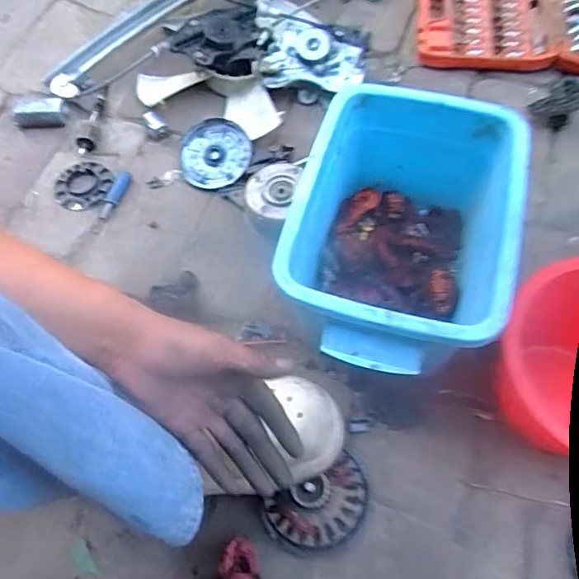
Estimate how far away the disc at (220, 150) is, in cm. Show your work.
Edges: (180, 153), (253, 153)
True span: about 9.8 cm
Span in the image = 253 - 180 = 73 px
Focal length: about 520 px
Depth = focal length * true span / span in the image = 520 * 9.8 / 73 = 69.8 cm
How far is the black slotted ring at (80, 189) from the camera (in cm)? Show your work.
Edges: (54, 184), (112, 184)
True span: about 7.9 cm
Span in the image = 112 - 54 = 58 px
Depth = focal length * true span / span in the image = 520 * 7.9 / 58 = 70.8 cm
